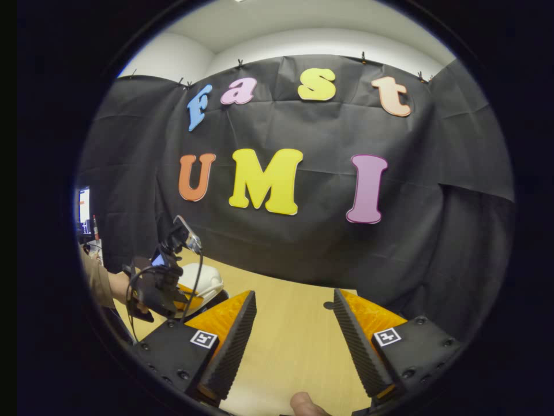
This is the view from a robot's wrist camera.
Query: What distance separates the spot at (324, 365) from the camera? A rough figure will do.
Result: Maybe 0.33m.
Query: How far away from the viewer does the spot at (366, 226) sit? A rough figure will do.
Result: Roughly 0.69m from the viewpoint.
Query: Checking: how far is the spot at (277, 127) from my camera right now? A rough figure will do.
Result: That's 0.77m.
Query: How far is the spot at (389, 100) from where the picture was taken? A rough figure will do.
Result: It's about 0.61m away.
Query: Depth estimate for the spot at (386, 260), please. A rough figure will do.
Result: Looks like 0.69m.
